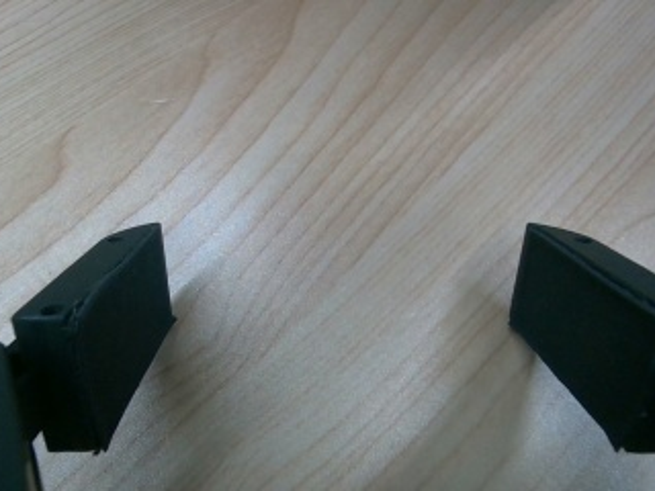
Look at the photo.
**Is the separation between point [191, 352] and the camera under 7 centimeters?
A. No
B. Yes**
A

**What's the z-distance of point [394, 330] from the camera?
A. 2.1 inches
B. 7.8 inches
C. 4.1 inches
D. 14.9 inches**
C

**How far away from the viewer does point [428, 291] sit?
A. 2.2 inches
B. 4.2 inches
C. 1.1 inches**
B

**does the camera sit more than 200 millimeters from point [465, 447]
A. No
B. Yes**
A

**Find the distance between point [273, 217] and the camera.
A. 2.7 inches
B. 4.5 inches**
B

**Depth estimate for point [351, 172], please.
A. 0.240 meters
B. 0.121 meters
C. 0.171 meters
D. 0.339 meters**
B

